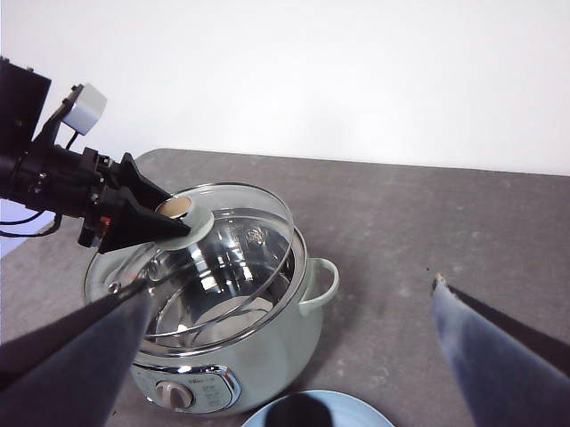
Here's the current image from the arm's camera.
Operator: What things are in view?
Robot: An electric pot with a clear lid, a light blue plate, a black robot gripper and a dark tabletop are in view.
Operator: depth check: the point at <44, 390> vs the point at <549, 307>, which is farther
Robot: The point at <549, 307>.
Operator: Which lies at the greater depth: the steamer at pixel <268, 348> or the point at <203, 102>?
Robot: The point at <203, 102>.
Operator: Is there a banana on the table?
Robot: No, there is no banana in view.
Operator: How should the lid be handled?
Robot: Grip it firmly by its knob and move it slowly, since the clear part may be breakable glass.
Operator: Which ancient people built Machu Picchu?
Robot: The Inca built Machu Picchu in the 15th century.
